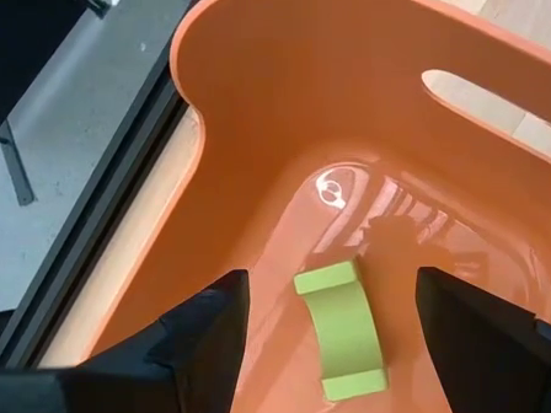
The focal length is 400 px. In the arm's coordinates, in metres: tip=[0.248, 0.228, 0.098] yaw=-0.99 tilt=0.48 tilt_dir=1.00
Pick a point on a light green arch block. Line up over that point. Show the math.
Light green arch block: pixel (341, 330)
Spot straight below the gripper: (352, 278)
Offset right in the image: about -0.006 m
Offset up in the image: about -0.024 m
Image right, in the arm's axes = (cos(yaw), sin(yaw)) = (cos(-0.99), sin(-0.99)) = (0.549, -0.836)
Image up, in the arm's axes = (-sin(yaw), cos(yaw)) = (0.836, 0.549)
Move = offset right * image right + offset up * image up = -0.006 * (0.549, -0.836) + (-0.024) * (0.836, 0.549) = (-0.023, -0.008) m
New position = tip + move = (0.248, 0.228) + (-0.023, -0.008) = (0.225, 0.220) m
Length of the move = sqrt((-0.023)^2 + (-0.008)^2) = 0.024 m
Lined up before the move (within 0.02 m)? 0.024 >= 0.02, so no
